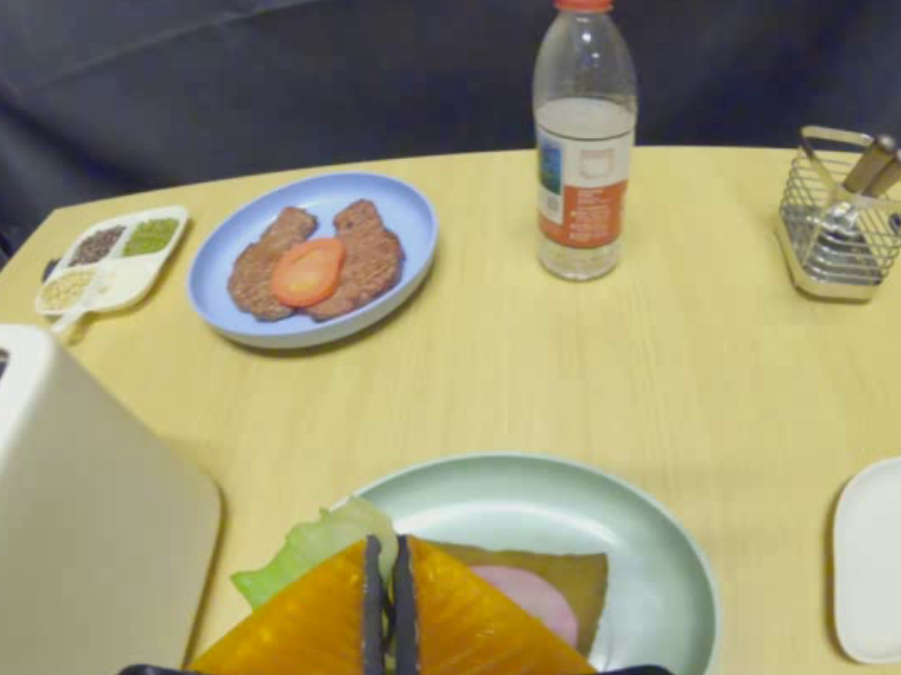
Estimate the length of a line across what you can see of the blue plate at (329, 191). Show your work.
Physical size ≈ 20.3 cm
Edge pixels: (191, 298), (435, 224)
Size in the image = √((435 - 191)² + (298 - 224)²) = 255 px
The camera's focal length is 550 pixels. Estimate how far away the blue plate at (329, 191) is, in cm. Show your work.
Distance = focal length · physical size / size in the image = 550 · 20.3 / 255 = 43.8 cm
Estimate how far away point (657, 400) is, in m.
0.285
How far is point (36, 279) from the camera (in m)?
0.517
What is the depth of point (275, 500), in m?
0.283
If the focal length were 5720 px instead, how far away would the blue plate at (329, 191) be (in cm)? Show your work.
Distance = focal length · physical size / size in the image = 5720 · 20.3 / 255 = 455.4 cm
